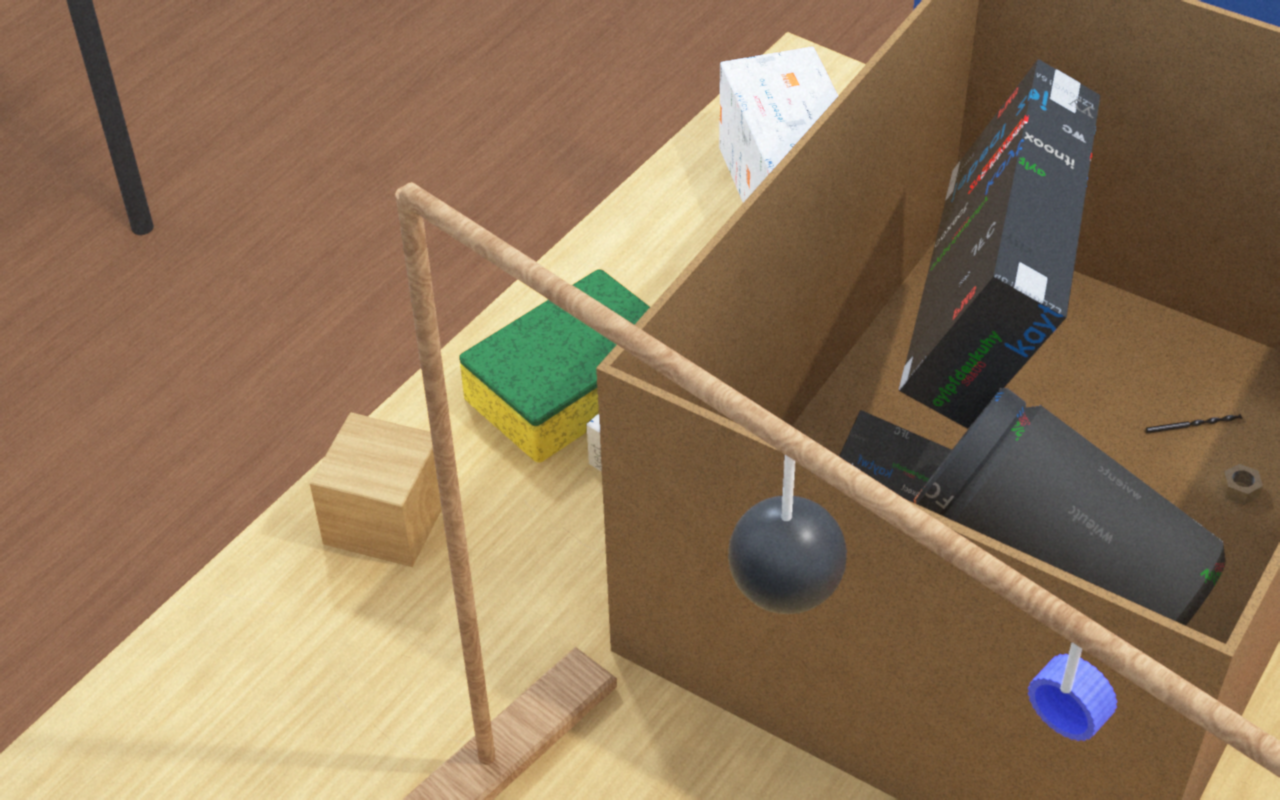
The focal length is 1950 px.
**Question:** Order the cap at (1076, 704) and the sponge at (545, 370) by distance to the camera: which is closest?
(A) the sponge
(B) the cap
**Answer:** B

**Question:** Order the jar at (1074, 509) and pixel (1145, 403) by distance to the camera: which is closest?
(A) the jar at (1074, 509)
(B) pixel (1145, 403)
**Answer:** A

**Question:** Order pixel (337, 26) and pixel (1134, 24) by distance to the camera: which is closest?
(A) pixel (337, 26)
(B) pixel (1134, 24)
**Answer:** B

